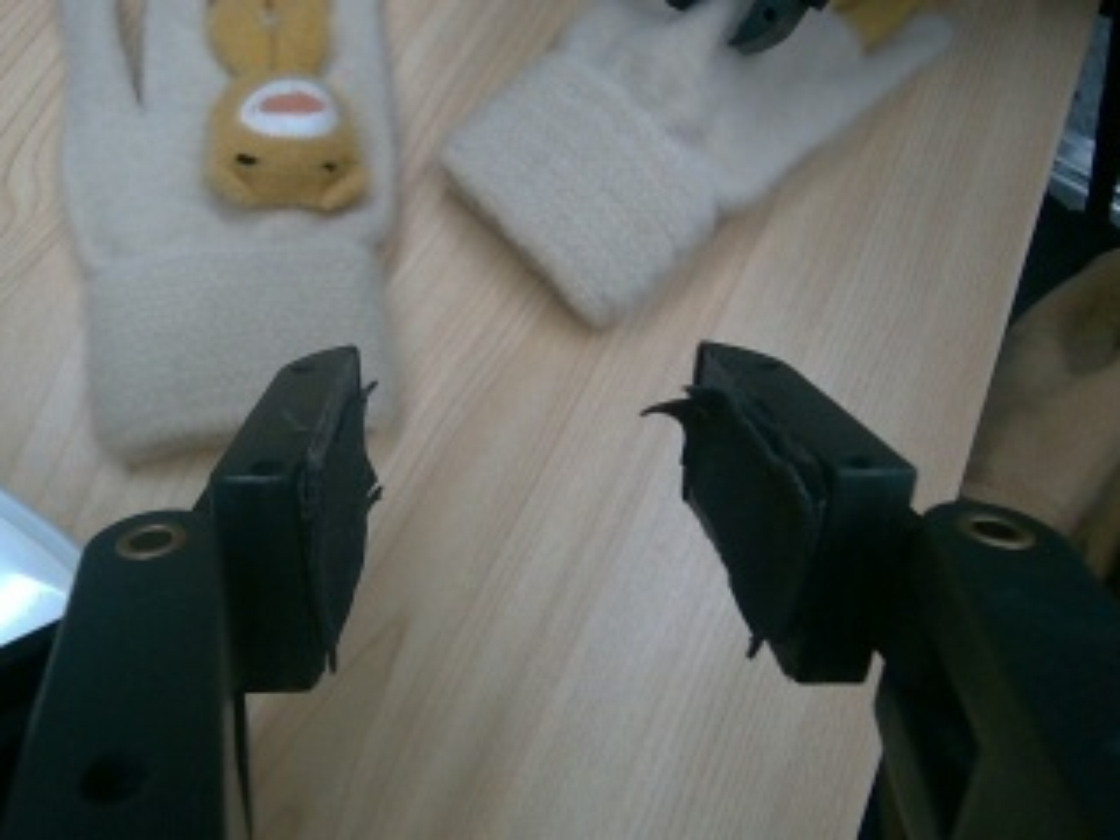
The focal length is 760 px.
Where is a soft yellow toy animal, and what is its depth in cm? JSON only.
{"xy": [281, 145], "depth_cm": 19.8}
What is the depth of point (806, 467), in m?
0.08
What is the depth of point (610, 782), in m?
0.18
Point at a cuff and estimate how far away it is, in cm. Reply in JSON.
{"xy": [575, 173], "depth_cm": 21.7}
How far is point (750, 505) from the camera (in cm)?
8.9
